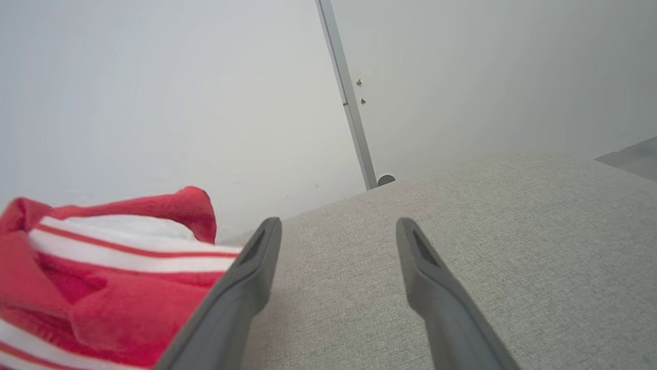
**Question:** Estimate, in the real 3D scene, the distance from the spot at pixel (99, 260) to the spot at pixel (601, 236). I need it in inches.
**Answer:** 13.7

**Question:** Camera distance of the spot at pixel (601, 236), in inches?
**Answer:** 8.9

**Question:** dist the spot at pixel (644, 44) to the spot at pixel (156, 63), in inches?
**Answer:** 42.2

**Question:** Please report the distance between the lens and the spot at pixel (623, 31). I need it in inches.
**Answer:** 24.7

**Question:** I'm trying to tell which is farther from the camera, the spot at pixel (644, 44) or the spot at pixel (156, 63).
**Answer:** spot at pixel (644, 44)

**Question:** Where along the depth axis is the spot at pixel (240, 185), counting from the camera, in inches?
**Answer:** 22.9

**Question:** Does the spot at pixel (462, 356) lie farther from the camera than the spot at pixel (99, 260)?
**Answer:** Nope.

